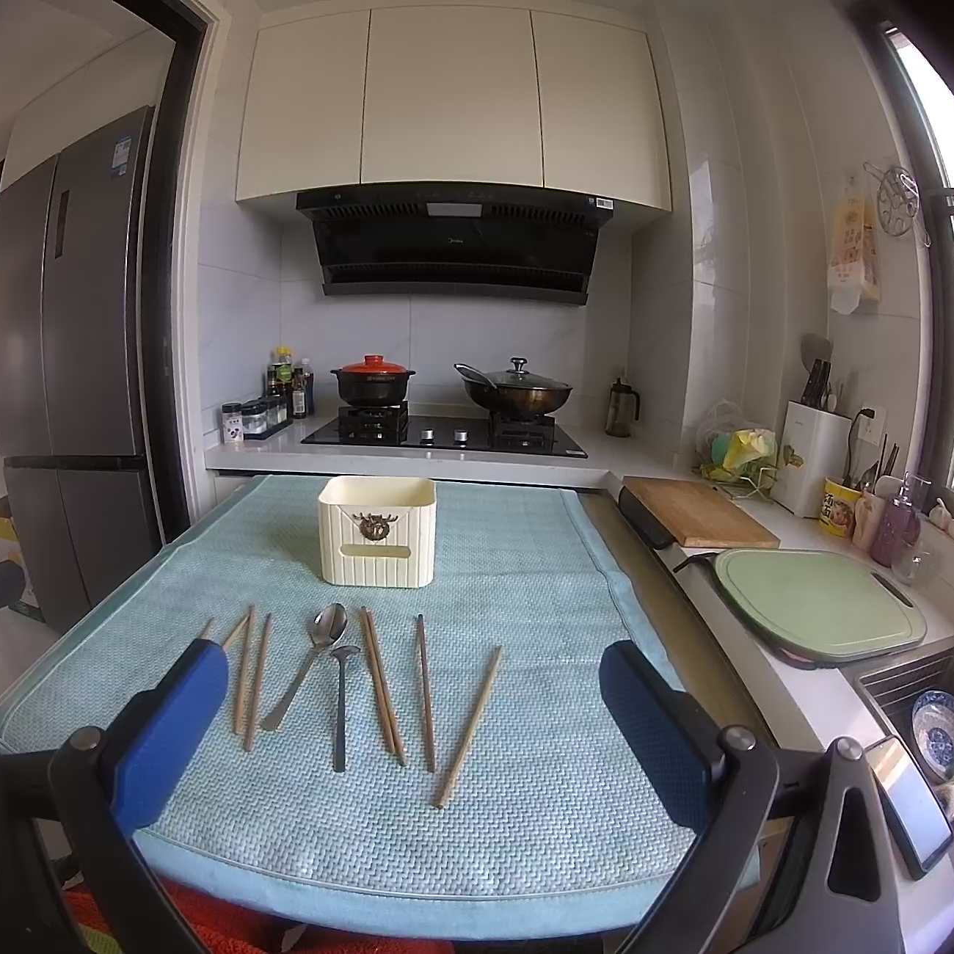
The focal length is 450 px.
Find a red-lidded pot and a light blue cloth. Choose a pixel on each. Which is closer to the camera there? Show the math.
Red-lidded pot: at (373, 382), depth ≈ 123.3 cm
Light blue cloth: at (515, 580), depth ≈ 64.7 cm
Depths: 64.7 < 123.3
Closer to the camera: light blue cloth
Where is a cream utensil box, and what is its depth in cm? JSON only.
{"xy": [377, 530], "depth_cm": 60.0}
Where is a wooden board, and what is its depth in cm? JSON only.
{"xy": [698, 514], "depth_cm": 68.4}
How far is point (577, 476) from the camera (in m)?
1.008
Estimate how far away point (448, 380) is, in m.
1.533
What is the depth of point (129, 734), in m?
0.068
